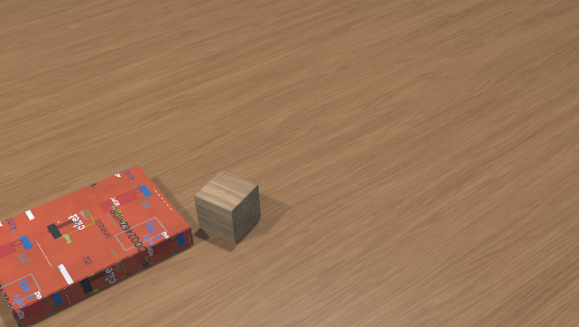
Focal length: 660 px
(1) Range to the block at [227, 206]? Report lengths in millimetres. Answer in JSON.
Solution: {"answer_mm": 772}
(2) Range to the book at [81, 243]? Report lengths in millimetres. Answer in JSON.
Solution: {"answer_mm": 771}
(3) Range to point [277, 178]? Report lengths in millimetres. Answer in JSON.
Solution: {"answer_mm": 893}
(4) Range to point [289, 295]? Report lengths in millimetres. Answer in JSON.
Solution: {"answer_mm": 737}
